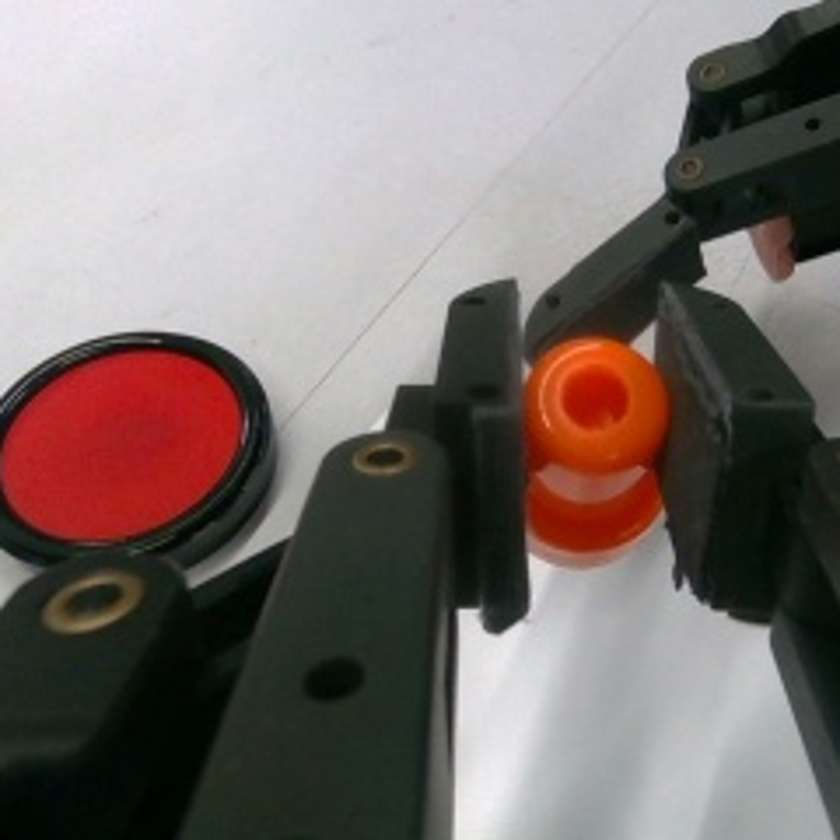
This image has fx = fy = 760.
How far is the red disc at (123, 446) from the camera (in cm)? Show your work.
Physical span ≈ 5.5 cm
Endpoints: (1, 446), (239, 446)
Span in pixels = 239 - 1 = 238 px
Depth = focal length * physical span / span in pixels = 760 * 5.5 / 238 = 17.6 cm
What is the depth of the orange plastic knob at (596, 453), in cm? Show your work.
Physical span ≈ 3.1 cm
Endpoints: (596, 341), (596, 561)
Span in pixels = 561 - 341 = 220 px
Depth = focal length * physical span / span in pixels = 760 * 3.1 / 220 = 10.7 cm
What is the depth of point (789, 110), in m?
0.15
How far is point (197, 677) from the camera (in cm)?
6.3
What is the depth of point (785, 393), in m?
0.08
